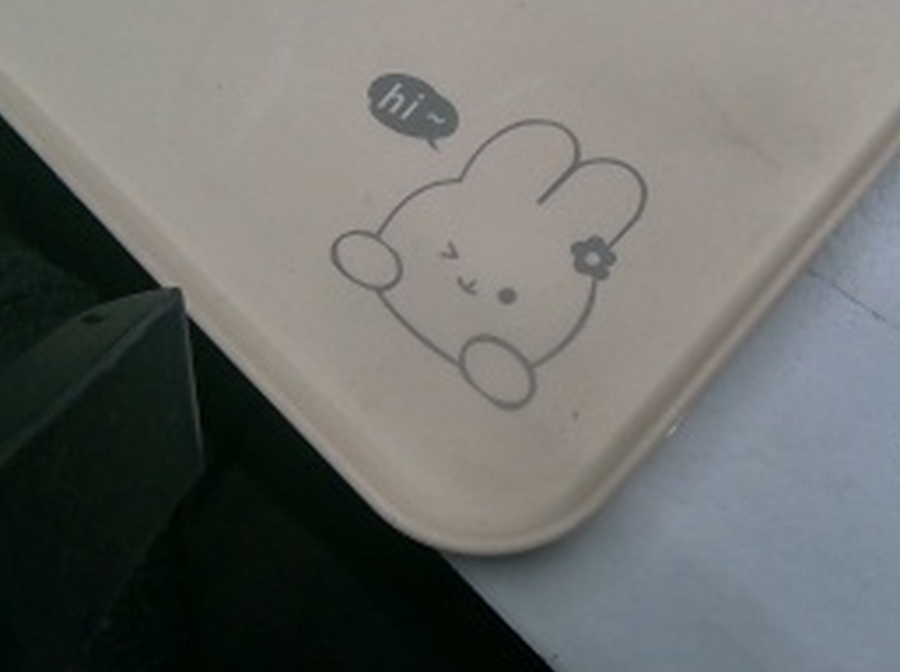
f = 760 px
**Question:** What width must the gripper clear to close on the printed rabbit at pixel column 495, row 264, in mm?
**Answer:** About 67mm.

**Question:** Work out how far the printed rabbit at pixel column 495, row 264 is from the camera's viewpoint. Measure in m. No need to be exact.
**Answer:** Somewhere near 0.20m.

